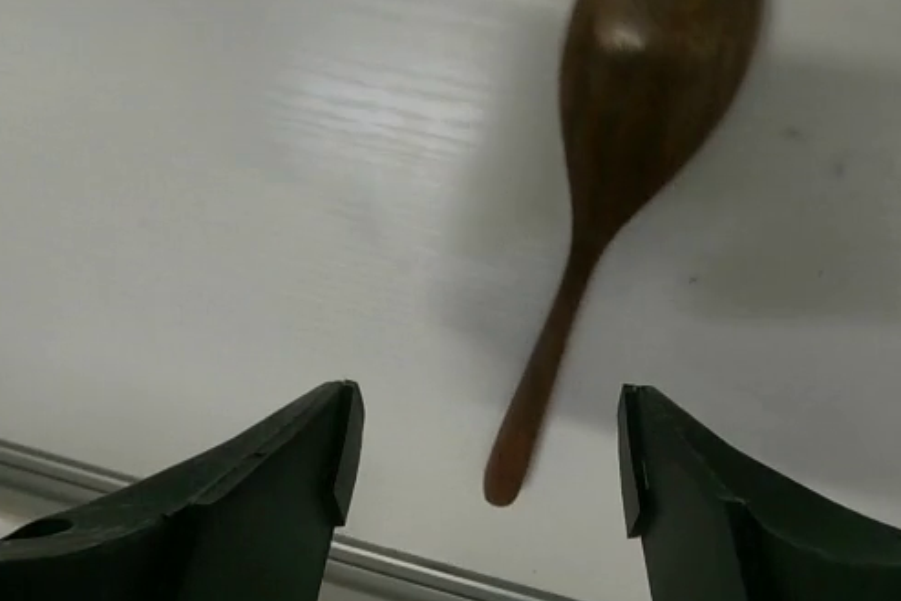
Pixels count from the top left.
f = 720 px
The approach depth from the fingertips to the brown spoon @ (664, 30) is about 3.1 cm.
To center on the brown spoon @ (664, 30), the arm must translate right.
